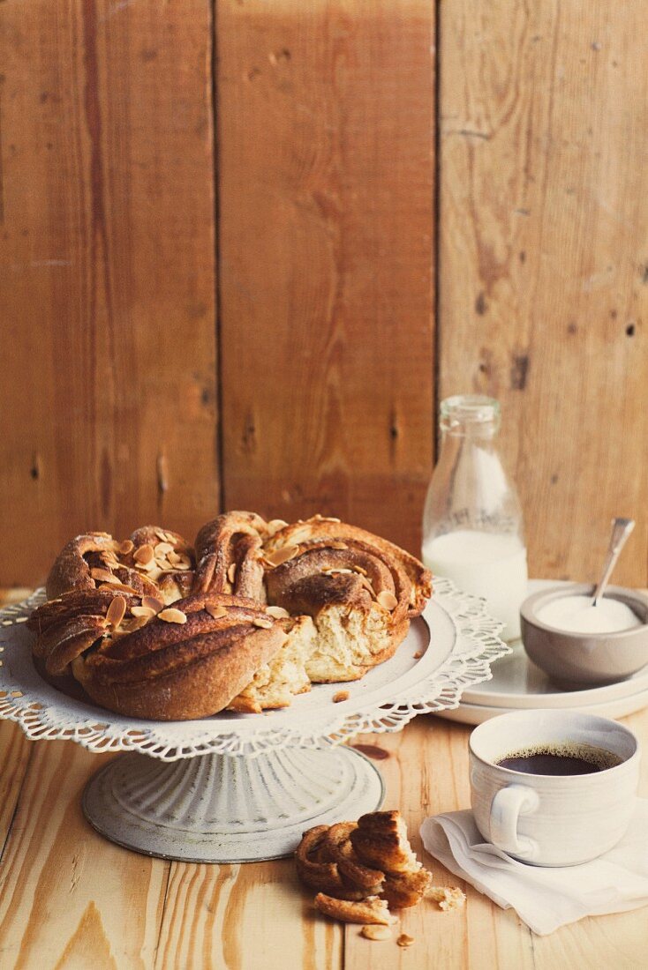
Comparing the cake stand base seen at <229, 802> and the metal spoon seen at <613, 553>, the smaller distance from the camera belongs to the cake stand base.
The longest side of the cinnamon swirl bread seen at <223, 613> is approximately 22.2 centimeters.
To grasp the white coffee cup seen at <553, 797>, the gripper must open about 8.8 centimeters.
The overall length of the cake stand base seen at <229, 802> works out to 17.3 centimeters.
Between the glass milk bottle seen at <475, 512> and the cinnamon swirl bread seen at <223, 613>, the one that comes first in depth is the cinnamon swirl bread.
